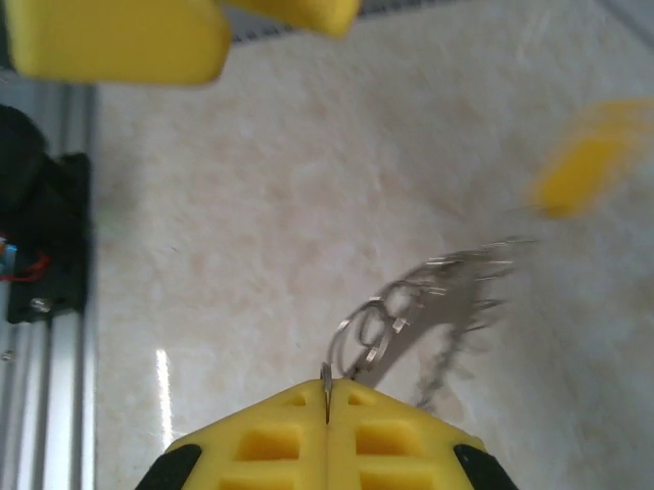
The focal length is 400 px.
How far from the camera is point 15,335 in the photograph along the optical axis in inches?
14.38

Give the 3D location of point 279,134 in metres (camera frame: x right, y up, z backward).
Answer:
(-0.056, 0.135, -0.473)

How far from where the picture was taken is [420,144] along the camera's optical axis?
0.46m

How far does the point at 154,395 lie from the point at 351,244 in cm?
22.0

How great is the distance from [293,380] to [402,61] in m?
0.42

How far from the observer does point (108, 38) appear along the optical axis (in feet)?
0.24

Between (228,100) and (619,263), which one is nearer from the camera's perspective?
(619,263)

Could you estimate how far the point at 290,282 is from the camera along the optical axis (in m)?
0.38

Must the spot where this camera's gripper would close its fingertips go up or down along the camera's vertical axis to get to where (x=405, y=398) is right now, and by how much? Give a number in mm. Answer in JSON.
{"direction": "down", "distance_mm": 86}

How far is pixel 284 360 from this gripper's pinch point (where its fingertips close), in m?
0.26

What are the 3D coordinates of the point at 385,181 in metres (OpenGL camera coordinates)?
(0.063, 0.073, -0.432)

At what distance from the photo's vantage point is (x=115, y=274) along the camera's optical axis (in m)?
0.39

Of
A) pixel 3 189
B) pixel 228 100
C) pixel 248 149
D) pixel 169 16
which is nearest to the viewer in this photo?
pixel 169 16

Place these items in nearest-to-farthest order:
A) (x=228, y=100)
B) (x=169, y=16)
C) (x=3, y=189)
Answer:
1. (x=169, y=16)
2. (x=3, y=189)
3. (x=228, y=100)

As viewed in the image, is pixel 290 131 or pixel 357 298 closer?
pixel 357 298

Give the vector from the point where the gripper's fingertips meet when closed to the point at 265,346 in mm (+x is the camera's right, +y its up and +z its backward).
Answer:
(-55, -50, -258)

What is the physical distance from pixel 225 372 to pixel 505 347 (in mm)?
240

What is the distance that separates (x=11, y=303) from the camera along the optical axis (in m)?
0.37

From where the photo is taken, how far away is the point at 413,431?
0.225 feet

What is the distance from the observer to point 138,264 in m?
0.40

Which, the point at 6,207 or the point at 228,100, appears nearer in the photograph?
the point at 6,207

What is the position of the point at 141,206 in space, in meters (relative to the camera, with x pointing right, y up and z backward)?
(-0.200, 0.046, -0.431)

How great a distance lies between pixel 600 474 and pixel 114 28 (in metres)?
0.39

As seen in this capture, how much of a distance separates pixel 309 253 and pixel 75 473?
0.856ft

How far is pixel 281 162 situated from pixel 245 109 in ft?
0.33

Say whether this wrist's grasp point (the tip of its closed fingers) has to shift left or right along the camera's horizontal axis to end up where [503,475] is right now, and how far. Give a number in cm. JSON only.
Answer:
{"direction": "right", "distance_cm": 2.4}

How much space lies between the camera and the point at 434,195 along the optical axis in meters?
0.42
